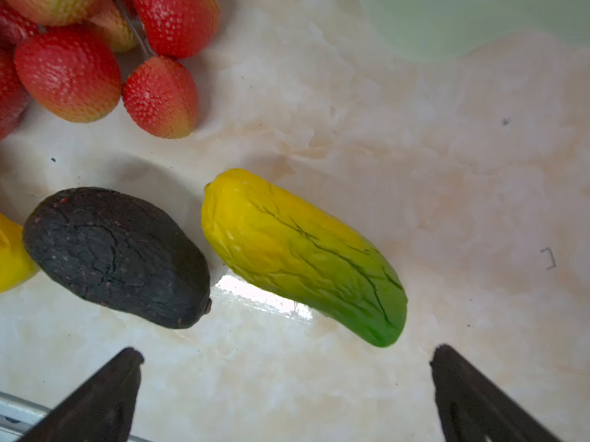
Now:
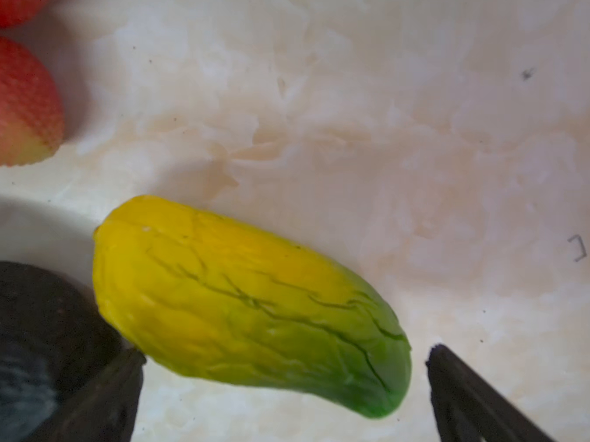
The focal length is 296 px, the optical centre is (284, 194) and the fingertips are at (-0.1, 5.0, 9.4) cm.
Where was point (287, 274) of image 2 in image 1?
[326, 225]
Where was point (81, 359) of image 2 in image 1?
[187, 264]
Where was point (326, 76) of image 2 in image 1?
[363, 108]
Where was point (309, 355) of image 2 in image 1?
[337, 278]
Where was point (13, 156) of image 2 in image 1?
[172, 131]
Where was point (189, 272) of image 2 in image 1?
[269, 211]
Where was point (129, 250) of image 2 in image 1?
[234, 193]
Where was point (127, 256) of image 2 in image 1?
[232, 196]
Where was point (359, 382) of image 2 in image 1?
[368, 308]
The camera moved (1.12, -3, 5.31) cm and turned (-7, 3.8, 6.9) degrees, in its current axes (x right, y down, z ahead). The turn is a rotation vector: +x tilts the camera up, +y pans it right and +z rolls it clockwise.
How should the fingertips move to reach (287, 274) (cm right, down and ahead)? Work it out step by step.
Match in image 1: (326, 225)
Lens distortion: small
With the camera's turn undone = (326, 225) rotated by (7, -3.8, -6.9) degrees = (307, 185)
Parallax in y = 185 − 274 = -89 px
Pixels from centre = 185 − 194 = -9 px
Depth = (focal length × move down − pixels from centre × move ahead) / parallax = (296 × (-3) − (-9) × 5.31) / (-89) = (-888 − (-47.79)) / (-89) = -840.21 / (-89) = 9.4 cm
Right of the camera ≈ 0.1 cm
Down from the camera ≈ 2.4 cm
From the fingertips = (right, down, depth) − fingertips = (0.1, 2.4, 9.4) − (-0.1, 5.0, 9.4) = (0.2, -2.6, 0.0) cm
Between the fingers? no
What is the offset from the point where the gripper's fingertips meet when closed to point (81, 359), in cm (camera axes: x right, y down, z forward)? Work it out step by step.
Match in image 1: (187, 264)
Lens distortion: small
With the camera's turn undone = (187, 264) rotated by (7, -3.8, -6.9) degrees = (174, 240)
Parallax in y = 240 − 359 = -119 px
Pixels from centre = 240 − 194 = 46 px
Depth = (focal length × move down − pixels from centre × move ahead) / parallax = (296 × (-3) − 46 × 5.31) / (-119) = (-888 − 244.26) / (-119) = -1132.26 / (-119) = 9.5 cm
Right of the camera ≈ -6.5 cm
Down from the camera ≈ 5.0 cm
From the fingertips = (right, down, depth) − fingertips = (-6.5, 5.0, 9.5) − (-0.1, 5.0, 9.4) = (-6.4, 0.0, 0.1) cm
Between the fingers? no
